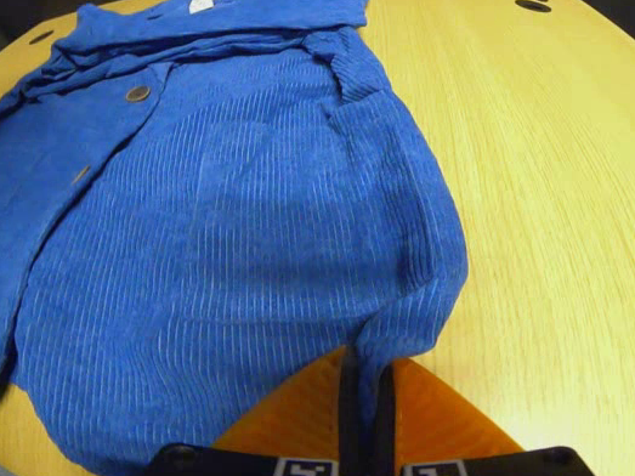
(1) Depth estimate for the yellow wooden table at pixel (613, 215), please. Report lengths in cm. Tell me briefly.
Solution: Somewhere near 18.2 centimeters.
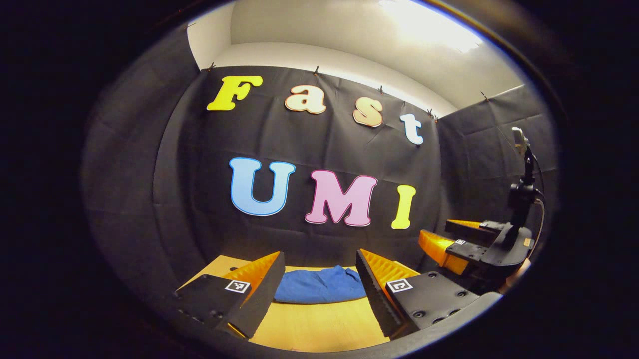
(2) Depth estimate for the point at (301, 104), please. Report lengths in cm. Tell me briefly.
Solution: Somewhere near 80.0 centimeters.
